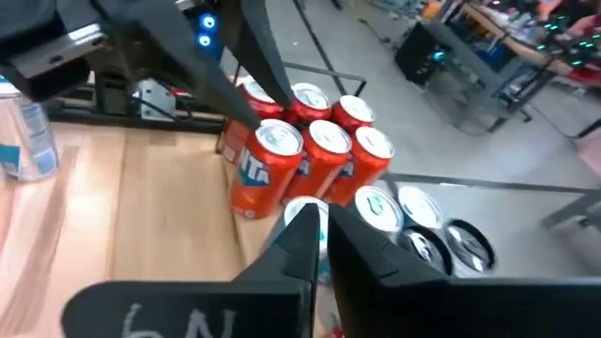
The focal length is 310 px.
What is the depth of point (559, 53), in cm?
250.8
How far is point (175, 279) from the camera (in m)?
0.35
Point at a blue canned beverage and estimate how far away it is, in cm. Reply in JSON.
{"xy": [28, 148], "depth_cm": 32.9}
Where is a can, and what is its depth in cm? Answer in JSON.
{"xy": [269, 158], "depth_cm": 31.5}
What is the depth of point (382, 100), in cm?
279.3
